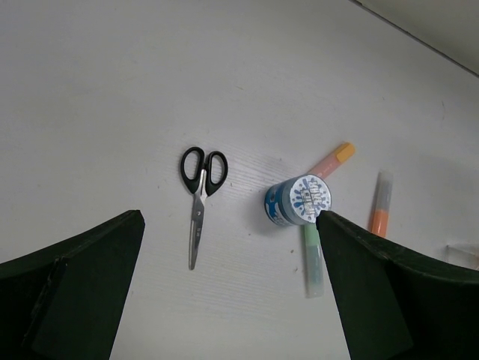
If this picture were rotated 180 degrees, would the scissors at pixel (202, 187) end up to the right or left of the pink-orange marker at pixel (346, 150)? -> Right.
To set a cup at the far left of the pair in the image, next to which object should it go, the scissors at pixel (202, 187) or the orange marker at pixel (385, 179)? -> The scissors.
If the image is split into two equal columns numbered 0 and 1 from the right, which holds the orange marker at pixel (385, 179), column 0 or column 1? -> Column 0.
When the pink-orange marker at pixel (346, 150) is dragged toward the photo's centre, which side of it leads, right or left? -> Left.
